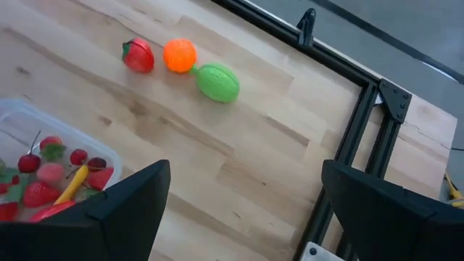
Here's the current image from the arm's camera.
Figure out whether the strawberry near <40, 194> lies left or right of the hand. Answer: Left.
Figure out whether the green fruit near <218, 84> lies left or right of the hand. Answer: Left.
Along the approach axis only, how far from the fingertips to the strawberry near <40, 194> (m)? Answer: Looks like 0.143 meters.
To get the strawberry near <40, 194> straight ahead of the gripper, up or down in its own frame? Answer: Shift down.
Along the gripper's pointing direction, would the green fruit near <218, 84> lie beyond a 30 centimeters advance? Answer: No
